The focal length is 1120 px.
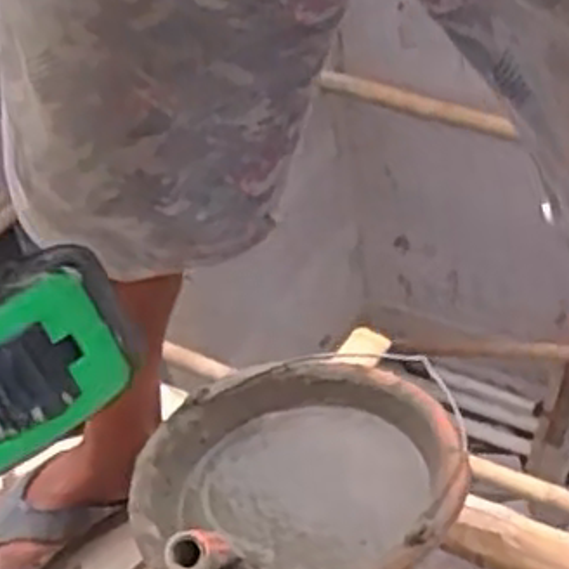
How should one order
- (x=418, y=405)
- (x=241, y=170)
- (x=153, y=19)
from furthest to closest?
(x=418, y=405) > (x=241, y=170) > (x=153, y=19)

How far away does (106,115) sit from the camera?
2.113ft

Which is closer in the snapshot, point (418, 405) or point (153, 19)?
point (153, 19)

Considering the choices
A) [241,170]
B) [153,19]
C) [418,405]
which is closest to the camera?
[153,19]

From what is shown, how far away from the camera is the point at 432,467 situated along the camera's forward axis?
2.906ft

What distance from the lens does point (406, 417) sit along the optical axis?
0.917 metres

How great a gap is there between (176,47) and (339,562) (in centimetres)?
40.9

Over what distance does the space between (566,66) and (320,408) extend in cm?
49.9

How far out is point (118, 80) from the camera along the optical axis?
0.634 m

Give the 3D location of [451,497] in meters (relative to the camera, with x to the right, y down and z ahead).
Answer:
(0.123, 0.156, 0.810)

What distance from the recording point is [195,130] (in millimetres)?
675

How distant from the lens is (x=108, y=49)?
62.1 centimetres

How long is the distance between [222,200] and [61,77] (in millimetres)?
133

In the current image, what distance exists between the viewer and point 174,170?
0.691 meters

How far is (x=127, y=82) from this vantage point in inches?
25.00

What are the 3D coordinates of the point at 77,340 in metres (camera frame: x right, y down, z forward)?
(-0.049, 0.014, 0.269)

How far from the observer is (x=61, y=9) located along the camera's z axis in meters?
0.616

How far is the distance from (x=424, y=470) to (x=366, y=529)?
0.237ft

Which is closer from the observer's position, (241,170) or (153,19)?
(153,19)

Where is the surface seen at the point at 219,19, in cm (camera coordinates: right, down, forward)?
(-3.3, -13.8, 60.3)

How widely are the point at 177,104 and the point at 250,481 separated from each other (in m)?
0.364

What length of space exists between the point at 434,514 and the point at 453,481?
0.115ft
